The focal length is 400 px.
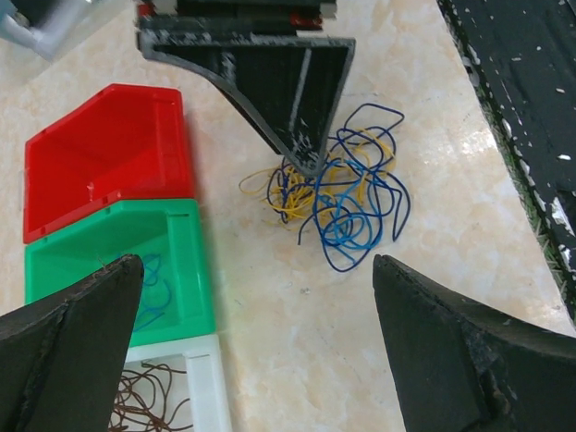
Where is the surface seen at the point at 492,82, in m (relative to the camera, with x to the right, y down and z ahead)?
(0.146, -0.096, 0.298)

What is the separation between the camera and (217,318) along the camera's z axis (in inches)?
14.13

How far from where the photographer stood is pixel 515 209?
278 millimetres

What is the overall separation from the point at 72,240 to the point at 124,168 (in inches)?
4.61

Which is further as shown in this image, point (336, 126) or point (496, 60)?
point (336, 126)

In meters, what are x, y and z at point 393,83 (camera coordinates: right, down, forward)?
(0.085, -0.107, 0.331)

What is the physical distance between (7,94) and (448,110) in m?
0.655

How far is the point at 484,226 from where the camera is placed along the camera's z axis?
0.284 m

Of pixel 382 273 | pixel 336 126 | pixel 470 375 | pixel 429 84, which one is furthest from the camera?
pixel 336 126

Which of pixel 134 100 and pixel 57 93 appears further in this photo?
pixel 57 93

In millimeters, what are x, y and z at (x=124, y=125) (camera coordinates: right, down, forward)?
(-173, -96, 408)

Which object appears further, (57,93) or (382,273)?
(57,93)

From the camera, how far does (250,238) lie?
361 millimetres

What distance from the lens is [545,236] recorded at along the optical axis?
0.879 ft

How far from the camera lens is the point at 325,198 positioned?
0.335m

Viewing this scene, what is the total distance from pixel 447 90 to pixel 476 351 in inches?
10.78

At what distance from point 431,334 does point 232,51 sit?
149mm

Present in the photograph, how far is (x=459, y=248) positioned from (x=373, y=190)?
7.5 cm

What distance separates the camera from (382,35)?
1.124 feet

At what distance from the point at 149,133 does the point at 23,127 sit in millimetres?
287

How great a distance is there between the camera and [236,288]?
0.357 metres

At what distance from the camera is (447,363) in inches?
3.68

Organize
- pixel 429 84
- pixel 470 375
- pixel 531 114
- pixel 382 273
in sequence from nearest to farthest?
1. pixel 470 375
2. pixel 382 273
3. pixel 531 114
4. pixel 429 84
